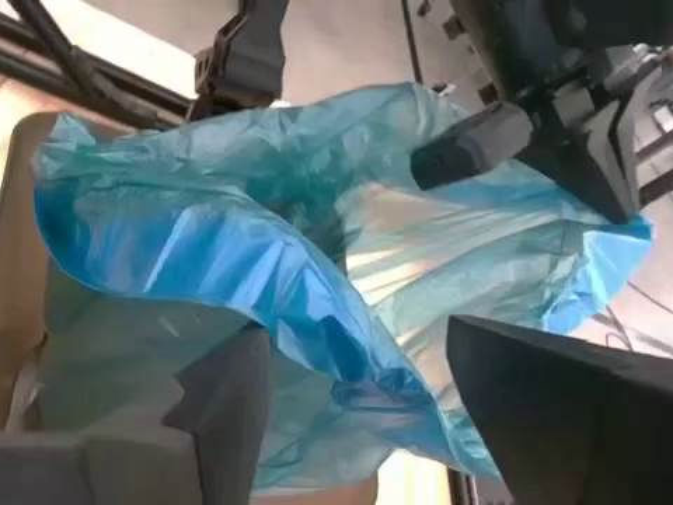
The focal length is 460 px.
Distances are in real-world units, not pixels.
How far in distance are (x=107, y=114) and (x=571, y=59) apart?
0.497 meters

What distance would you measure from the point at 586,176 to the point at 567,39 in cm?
6.8

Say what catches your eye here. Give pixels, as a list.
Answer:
- teal-green bag (285, 267)

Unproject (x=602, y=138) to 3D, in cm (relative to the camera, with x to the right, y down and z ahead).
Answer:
(13.3, -5.7, 23.2)

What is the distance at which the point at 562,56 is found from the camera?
220 mm

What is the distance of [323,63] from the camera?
242.6cm

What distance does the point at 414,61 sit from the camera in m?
3.033

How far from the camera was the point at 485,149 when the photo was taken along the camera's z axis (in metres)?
0.192

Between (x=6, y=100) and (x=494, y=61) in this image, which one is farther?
(x=6, y=100)

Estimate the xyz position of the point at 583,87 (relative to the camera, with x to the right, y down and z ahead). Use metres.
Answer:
(0.122, -0.081, 0.228)

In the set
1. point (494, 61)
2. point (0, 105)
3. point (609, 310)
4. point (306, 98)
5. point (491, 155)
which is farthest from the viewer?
point (609, 310)

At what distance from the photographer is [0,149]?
0.438 m

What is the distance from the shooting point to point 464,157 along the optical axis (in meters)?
0.195

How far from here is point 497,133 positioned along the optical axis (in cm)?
19.6

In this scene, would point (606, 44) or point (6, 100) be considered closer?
point (606, 44)

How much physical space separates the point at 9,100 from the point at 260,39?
0.920ft

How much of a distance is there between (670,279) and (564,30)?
158.79 inches

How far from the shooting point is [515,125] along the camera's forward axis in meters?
0.202
